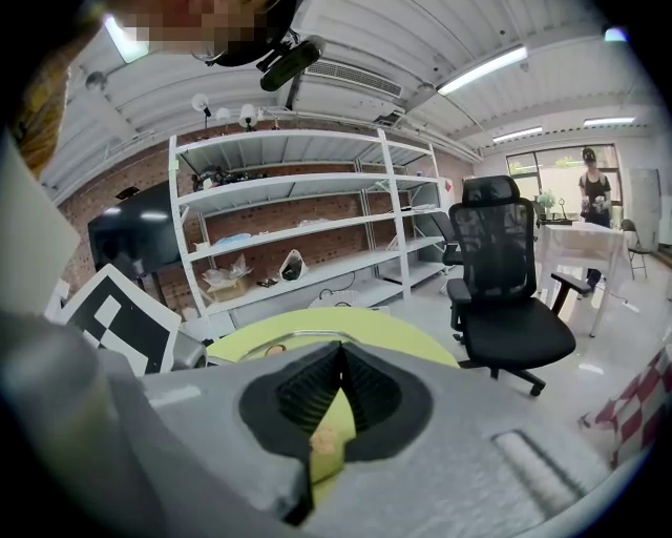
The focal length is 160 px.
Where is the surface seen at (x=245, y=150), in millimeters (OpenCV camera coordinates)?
(-866, -1043, 1137)

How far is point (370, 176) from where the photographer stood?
4.760ft

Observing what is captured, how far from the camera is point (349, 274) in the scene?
2.159m

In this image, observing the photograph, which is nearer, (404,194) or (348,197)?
(348,197)

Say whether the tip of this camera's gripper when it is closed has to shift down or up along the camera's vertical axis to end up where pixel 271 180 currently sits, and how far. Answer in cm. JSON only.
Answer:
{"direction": "up", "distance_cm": 70.1}

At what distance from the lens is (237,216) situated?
1536mm

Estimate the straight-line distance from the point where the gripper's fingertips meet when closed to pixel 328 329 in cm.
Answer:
28.8

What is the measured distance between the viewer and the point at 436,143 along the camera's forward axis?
2.611 meters

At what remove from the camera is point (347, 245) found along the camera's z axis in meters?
2.163

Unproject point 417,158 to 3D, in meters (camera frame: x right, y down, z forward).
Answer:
(1.179, -1.634, 2.020)

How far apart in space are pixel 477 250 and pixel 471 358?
1.930 feet

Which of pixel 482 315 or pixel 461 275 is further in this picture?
pixel 461 275

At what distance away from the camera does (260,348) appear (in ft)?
1.061

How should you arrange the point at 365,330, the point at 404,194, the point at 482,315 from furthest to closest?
the point at 404,194, the point at 482,315, the point at 365,330

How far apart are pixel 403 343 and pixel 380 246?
212.3 cm

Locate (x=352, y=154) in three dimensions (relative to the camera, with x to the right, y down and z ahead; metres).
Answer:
(0.155, -1.405, 1.789)

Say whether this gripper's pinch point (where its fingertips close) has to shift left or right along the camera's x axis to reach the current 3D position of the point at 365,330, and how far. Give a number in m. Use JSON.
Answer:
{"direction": "right", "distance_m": 0.065}

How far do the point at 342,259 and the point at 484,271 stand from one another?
1.452 m

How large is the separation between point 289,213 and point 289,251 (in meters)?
0.450

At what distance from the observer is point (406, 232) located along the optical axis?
258.7cm

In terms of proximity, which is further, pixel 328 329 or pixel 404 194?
pixel 404 194

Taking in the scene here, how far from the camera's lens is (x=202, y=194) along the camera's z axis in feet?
2.870

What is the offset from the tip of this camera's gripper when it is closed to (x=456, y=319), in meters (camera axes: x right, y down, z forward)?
(0.575, 0.216, 0.549)

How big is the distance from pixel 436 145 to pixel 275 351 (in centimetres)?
430.2

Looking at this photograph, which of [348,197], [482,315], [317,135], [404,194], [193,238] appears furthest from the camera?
[404,194]

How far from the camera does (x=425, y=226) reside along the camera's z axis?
2.471 metres

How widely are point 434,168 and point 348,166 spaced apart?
4.194ft
